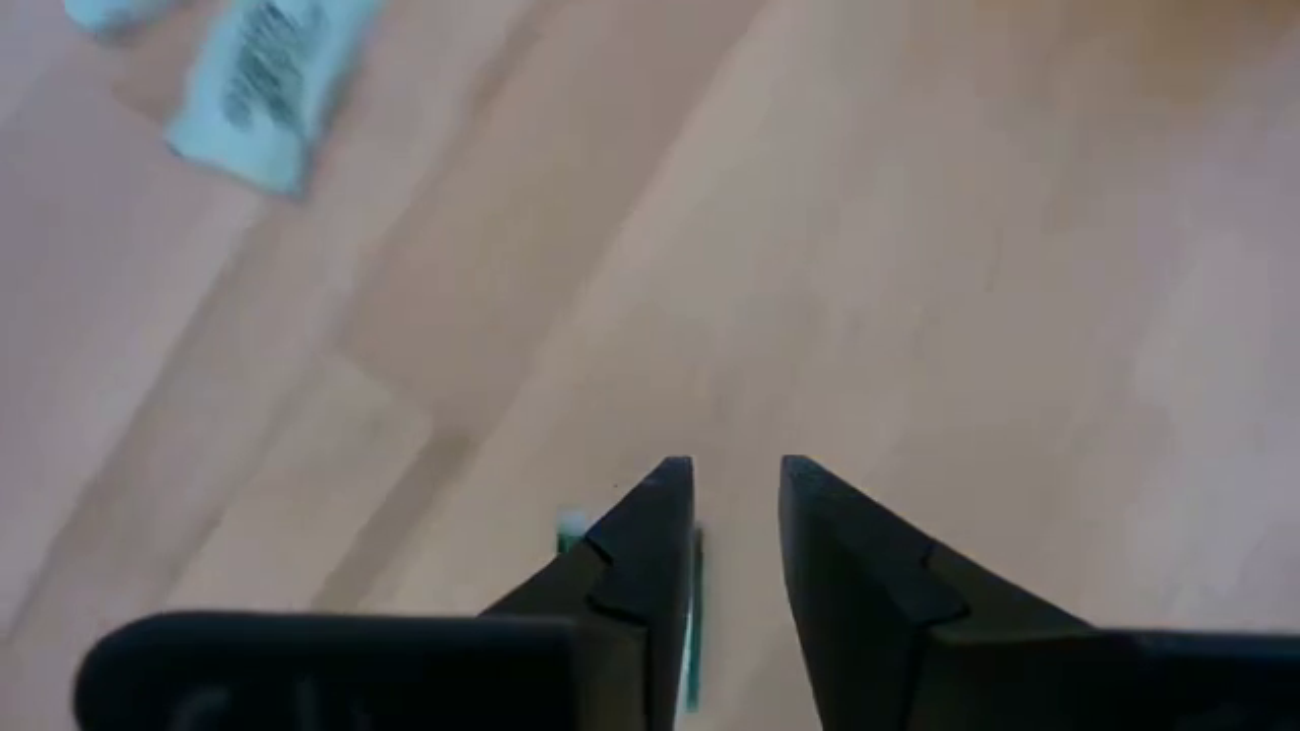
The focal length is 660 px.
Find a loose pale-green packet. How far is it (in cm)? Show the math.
Location: (267, 72)
Endpoints: (202, 44), (335, 100)
Size in pixels = sqrt((335 - 202)^2 + (100 - 44)^2) = 144 px
Physical size: about 3.5 cm
Depth = focal length * physical size / size in pixels = 660 * 3.5 / 144 = 16.0 cm
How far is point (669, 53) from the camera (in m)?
0.176
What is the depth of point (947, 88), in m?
0.183
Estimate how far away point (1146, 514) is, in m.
0.186
